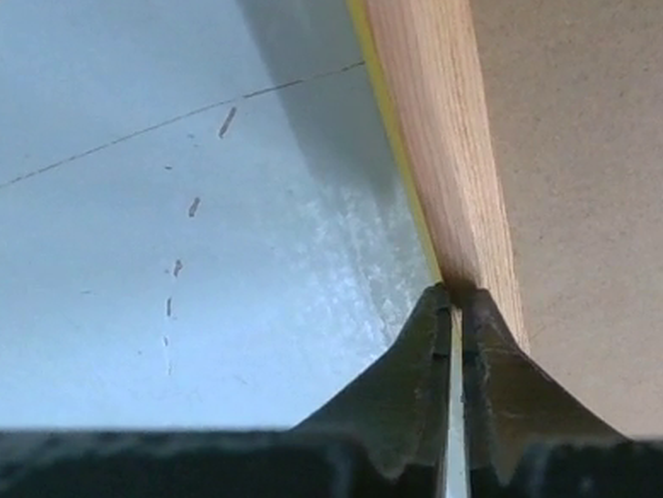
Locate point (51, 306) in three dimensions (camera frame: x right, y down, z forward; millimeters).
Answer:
(-54, 11, 158)

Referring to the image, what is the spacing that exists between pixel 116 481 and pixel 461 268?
5.17 inches

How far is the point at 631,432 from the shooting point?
270mm

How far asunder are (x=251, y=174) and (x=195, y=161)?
0.011m

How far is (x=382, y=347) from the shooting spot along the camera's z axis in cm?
19.2

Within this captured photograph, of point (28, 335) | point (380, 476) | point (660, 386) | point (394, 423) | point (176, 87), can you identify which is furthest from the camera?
point (660, 386)

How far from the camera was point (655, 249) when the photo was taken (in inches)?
7.50

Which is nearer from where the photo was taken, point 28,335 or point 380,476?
point 380,476

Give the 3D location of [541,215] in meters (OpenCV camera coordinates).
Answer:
(0.050, -0.008, 0.169)

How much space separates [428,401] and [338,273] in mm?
81

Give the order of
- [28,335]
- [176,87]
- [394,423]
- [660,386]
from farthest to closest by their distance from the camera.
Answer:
[660,386] > [28,335] > [176,87] > [394,423]

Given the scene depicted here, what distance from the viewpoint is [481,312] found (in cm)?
12.4

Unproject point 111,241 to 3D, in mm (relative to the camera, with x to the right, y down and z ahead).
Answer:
(-41, -2, 149)

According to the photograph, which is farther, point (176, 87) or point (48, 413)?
point (48, 413)

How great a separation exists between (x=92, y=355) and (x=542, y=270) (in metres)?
0.107

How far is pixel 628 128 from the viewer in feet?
0.508

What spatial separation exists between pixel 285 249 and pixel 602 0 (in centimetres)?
8.2

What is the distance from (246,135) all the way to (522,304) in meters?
0.093

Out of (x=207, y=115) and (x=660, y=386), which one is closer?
(x=207, y=115)

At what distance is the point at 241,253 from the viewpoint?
0.520ft

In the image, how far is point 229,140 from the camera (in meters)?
0.138

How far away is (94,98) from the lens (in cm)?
12.7

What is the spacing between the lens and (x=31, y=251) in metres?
0.147
